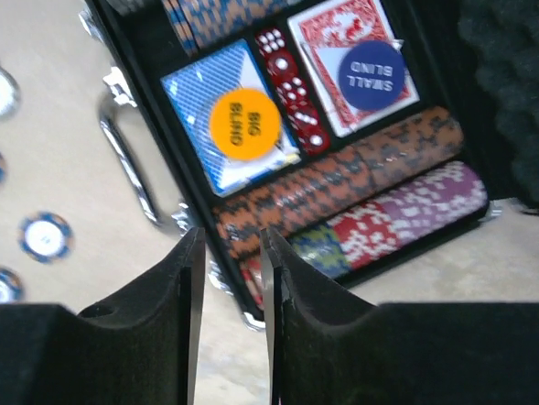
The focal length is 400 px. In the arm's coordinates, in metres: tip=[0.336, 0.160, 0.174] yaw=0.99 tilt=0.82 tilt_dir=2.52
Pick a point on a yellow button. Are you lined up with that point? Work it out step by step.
Yellow button: at (244, 125)
Going straight down, the gripper lands at: (225, 199)
Error right in the image ≈ 0.012 m
Error up in the image ≈ 0.051 m
Image right, in the arm's axes = (cos(yaw), sin(yaw)) = (cos(0.99), sin(0.99)) = (0.549, 0.836)
Image up, in the arm's axes = (-sin(yaw), cos(yaw)) = (-0.836, 0.549)
Move = error right · image right + error up · image up = 0.012 · (0.549, 0.836) + 0.051 · (-0.836, 0.549) = (-0.036, 0.038) m
New position = tip + move = (0.336, 0.160) + (-0.036, 0.038) = (0.300, 0.198) m
Distance to move = √((-0.036)² + 0.038²) = 0.052 m
Lined up (within 0.02 m)? 0.052 ≥ 0.02, so no
